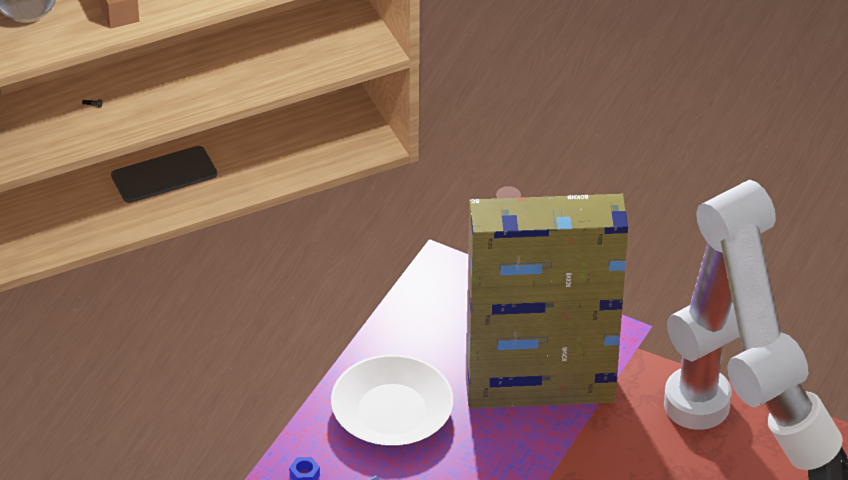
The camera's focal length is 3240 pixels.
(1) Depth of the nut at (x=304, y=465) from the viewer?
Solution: Approx. 391 centimetres.
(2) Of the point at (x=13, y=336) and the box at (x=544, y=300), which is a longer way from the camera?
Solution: The point at (x=13, y=336).
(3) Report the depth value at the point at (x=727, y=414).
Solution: Approx. 397 centimetres.
